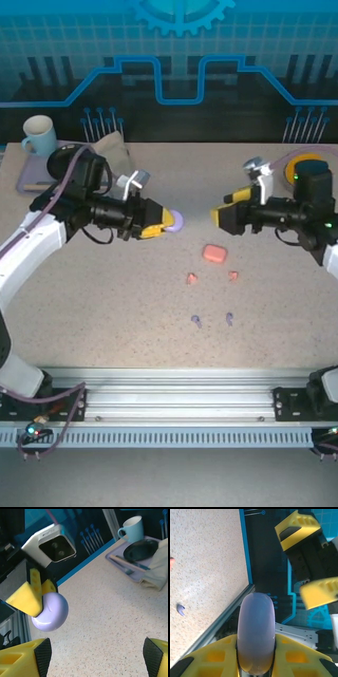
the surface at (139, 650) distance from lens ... 336 millimetres.
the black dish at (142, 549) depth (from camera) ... 590 millimetres.
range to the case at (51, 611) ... 162 millimetres.
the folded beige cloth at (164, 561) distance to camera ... 451 millimetres.
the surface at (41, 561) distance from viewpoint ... 221 millimetres.
